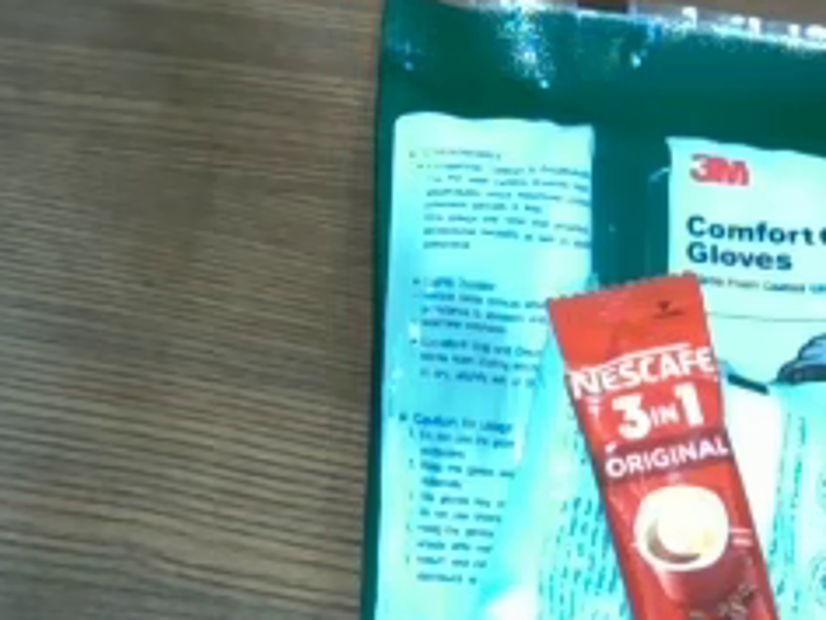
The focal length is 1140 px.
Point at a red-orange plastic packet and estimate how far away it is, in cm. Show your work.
Pixel: (631, 327)
Opposite edges: (631, 596), (763, 564)
Span in the image = √((763 - 631)² + (596 - 564)²) = 136 px
Actual span ≈ 2.7 cm
Depth = focal length × actual span / span in the image = 1140 × 2.7 / 136 = 22.6 cm
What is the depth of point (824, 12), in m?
0.333
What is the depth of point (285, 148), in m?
0.300
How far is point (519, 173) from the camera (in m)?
0.289
